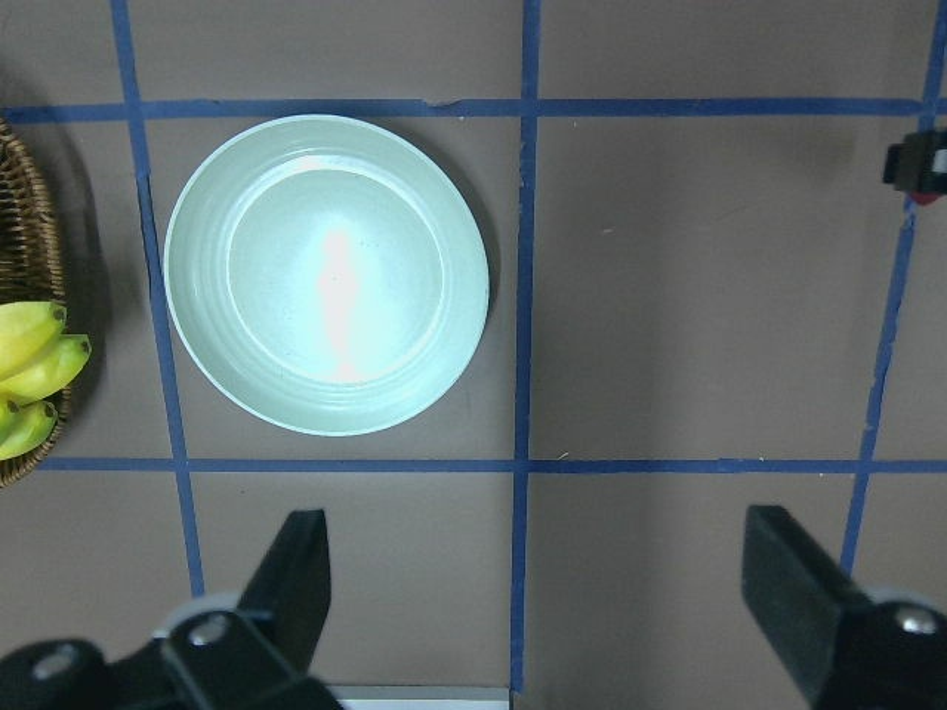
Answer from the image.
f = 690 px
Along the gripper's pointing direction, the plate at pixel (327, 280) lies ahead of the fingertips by 291 millimetres.
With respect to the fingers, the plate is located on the left.
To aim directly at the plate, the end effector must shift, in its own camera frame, up.
